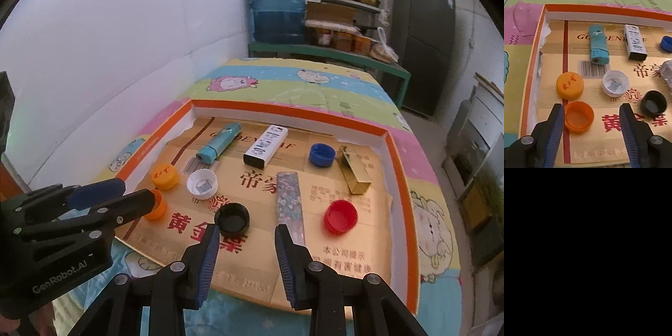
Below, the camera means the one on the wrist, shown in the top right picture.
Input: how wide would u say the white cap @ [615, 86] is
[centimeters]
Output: 3.1
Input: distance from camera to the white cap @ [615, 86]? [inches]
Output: 7.4
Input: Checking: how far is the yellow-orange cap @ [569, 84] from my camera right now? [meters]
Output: 0.174
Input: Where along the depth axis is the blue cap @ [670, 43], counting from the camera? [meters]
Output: 0.261
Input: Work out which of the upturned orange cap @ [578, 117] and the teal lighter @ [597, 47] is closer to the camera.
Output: upturned orange cap
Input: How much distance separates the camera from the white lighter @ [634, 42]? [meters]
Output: 0.236
